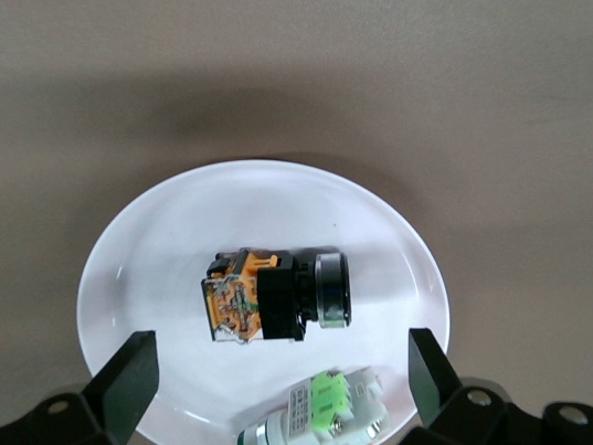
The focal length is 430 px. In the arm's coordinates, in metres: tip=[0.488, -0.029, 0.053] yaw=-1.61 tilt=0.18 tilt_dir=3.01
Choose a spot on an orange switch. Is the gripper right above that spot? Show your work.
Orange switch: pixel (275, 295)
Where the gripper would land: (286, 294)
Error right in the picture ~ -0.005 m
Error up in the picture ~ 0.000 m
Picture right, in the arm's axes = (cos(yaw), sin(yaw)) = (cos(-1.61), sin(-1.61)) = (-0.039, -0.999)
Picture up, in the arm's axes = (-sin(yaw), cos(yaw)) = (0.999, -0.039)
Move = error right * picture right + error up * picture up = -0.005 * (-0.039, -0.999) + 0.000 * (0.999, -0.039) = (0.000, 0.005) m
Target = tip + move = (0.488, -0.029) + (0.000, 0.005) = (0.488, -0.024) m
Length of the move = sqrt(0.000**2 + 0.005**2) = 0.005 m
Lined up (within 0.02 m)? 0.005 < 0.02, so yes
